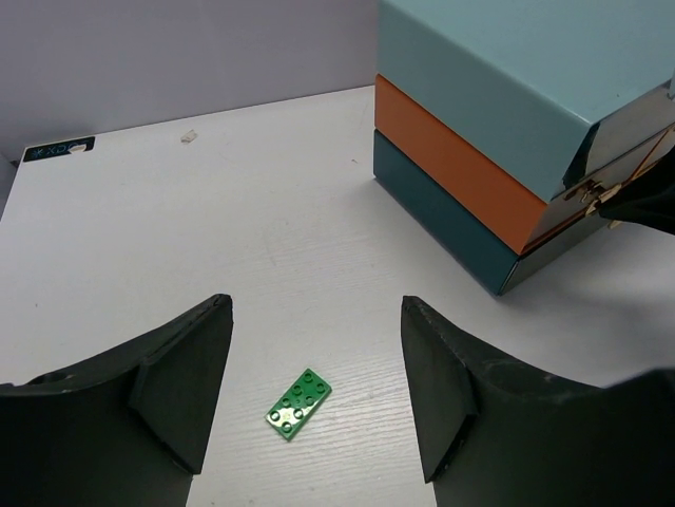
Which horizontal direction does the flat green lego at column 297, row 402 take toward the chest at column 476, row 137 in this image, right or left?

right

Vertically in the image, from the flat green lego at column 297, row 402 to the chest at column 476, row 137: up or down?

up

